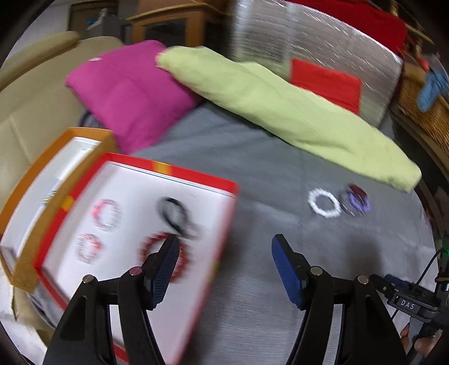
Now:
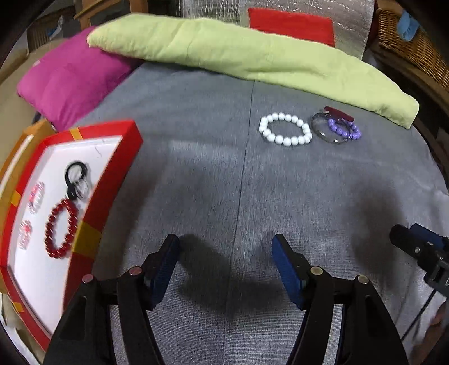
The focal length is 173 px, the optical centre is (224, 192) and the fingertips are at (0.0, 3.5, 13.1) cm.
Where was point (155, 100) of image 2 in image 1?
[229, 154]
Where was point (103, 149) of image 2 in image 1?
[197, 193]
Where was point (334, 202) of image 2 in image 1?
[348, 257]
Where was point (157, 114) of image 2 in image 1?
[236, 171]
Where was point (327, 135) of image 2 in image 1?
[349, 209]
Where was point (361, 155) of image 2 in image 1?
[368, 223]
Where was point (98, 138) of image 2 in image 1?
[193, 183]
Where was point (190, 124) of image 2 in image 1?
[264, 188]
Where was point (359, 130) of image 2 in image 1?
[369, 205]
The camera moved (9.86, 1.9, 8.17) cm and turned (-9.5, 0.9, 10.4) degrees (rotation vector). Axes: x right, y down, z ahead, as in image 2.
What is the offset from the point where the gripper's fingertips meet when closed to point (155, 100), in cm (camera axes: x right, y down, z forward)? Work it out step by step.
Match in image 1: (229, 154)
Lens distortion: too large to triangulate
Depth ≈ 23.8 cm
Right of the camera ≈ -11.3 cm
Down from the camera ≈ -15.1 cm
From the fingertips = (right, down, depth) - fingertips = (-11.3, -15.1, 23.8) - (0.0, 3.5, 13.1) = (-11.3, -18.6, 10.7) cm
Is that point where the fingertips would close? no
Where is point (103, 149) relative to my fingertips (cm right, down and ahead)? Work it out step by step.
Match in image 1: (197, 193)
Lens distortion: too large to triangulate
Depth ≈ 17.1 cm
Right of the camera ≈ -15.0 cm
Down from the camera ≈ -5.4 cm
From the fingertips = (right, down, depth) - fingertips = (-15.0, -5.4, 17.1) - (0.0, 3.5, 13.1) = (-15.0, -8.9, 4.0) cm
Is that point where the fingertips would close? no
